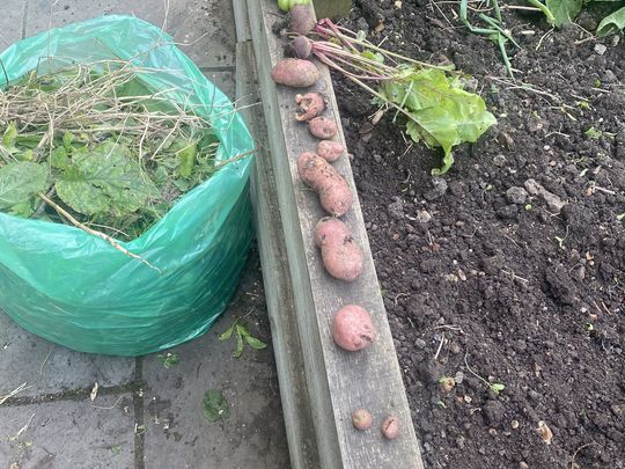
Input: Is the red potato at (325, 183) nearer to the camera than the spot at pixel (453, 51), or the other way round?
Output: the red potato at (325, 183)
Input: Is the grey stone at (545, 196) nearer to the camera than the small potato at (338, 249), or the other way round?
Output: the small potato
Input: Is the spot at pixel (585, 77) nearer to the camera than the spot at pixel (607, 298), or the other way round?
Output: the spot at pixel (607, 298)
